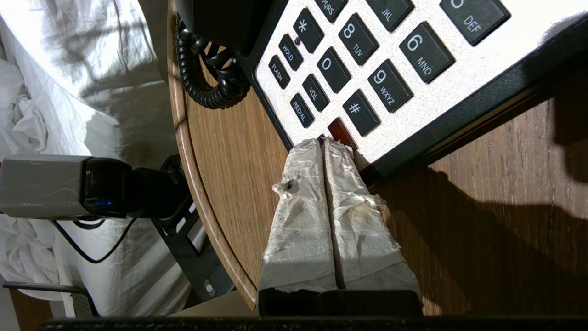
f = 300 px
pixel 287,91 compared to pixel 198,192, nearer:
pixel 287,91
the red key at 341,131 depth (inches):
4.6
pixel 490,236 camera range (inches):
4.7
pixel 480,106 depth from viewpoint (inches):
3.1
camera range to pixel 44,22 (inches):
14.5
pixel 461,181 depth estimate (inches):
4.8
